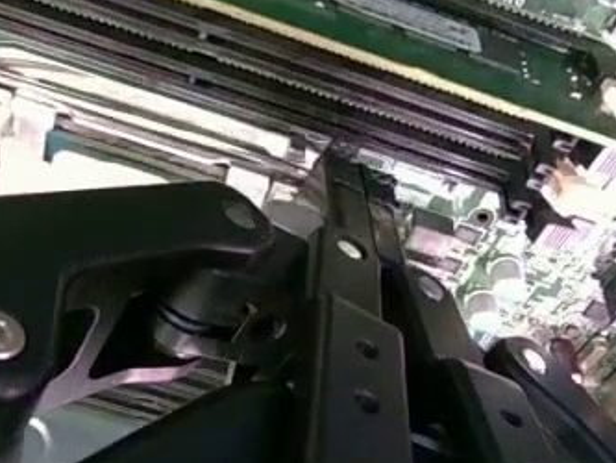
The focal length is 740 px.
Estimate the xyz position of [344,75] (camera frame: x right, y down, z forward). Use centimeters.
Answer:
(0.7, -3.1, 14.8)

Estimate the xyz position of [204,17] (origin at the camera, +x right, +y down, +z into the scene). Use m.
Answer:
(-0.020, -0.042, 0.143)

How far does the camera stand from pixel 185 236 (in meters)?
0.10

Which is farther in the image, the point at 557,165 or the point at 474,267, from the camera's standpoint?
the point at 474,267

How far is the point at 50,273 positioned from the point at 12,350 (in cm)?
1.4

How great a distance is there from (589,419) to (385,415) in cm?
4.4

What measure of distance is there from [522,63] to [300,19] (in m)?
0.04

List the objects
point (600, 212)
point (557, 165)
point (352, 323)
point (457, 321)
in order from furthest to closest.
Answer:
point (600, 212) → point (557, 165) → point (457, 321) → point (352, 323)

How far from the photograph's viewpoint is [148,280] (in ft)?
0.32

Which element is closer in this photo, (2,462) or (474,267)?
(2,462)

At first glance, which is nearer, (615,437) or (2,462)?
(2,462)

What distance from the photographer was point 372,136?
157mm

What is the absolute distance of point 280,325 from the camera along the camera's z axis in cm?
10.5

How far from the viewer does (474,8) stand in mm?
136

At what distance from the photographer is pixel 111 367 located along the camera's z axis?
0.329 feet

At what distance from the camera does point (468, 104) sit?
0.15m

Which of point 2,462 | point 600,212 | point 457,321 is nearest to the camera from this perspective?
point 2,462

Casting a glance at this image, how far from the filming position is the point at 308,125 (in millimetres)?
157

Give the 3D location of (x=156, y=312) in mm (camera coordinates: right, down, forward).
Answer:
(-22, 12, 108)

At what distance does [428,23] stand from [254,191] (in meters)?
0.06

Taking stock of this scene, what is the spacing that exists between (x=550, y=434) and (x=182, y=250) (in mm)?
59

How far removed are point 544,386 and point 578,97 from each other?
0.05 meters

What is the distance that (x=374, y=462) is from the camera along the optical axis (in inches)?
2.86
